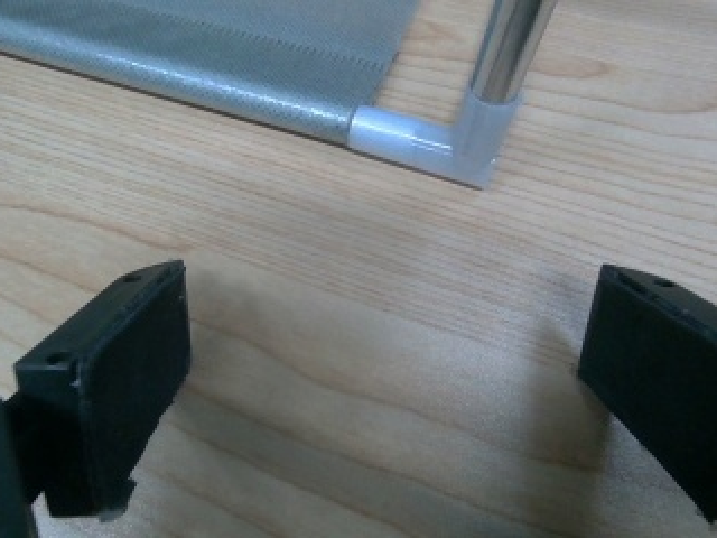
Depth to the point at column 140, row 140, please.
Roughly 5.1 inches.
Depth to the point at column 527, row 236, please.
Roughly 4.7 inches.
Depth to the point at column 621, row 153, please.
Roughly 5.3 inches.
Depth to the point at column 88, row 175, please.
Roughly 4.8 inches.
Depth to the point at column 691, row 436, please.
Roughly 2.7 inches.
